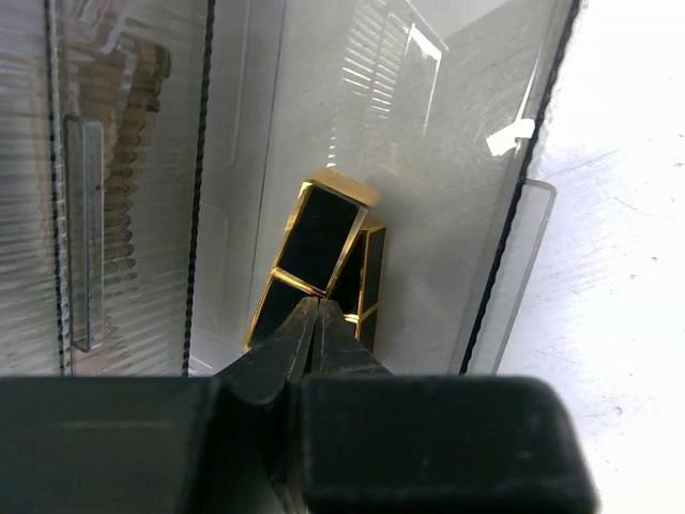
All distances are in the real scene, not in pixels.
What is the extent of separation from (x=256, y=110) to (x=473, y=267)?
126 mm

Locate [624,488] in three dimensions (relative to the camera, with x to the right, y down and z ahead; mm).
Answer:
(112, 88, 161)

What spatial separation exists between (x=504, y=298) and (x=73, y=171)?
0.509 feet

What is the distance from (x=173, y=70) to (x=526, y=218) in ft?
0.439

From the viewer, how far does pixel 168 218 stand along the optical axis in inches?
5.90

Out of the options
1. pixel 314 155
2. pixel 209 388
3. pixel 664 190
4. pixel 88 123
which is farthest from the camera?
pixel 314 155

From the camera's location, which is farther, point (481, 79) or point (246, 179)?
point (246, 179)

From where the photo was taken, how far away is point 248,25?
0.195m

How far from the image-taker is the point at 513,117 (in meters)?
0.154

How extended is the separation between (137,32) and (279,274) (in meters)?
0.089

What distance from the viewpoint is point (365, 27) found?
6.78 inches

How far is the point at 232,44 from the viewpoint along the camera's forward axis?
0.201 meters

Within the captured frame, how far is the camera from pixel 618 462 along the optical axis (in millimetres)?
160

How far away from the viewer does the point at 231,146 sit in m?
0.216

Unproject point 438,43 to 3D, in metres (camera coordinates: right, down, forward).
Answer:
(0.040, -0.084, 0.161)

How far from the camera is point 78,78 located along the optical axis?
108 millimetres

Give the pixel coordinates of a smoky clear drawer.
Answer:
(513, 252)

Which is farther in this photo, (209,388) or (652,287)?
(652,287)
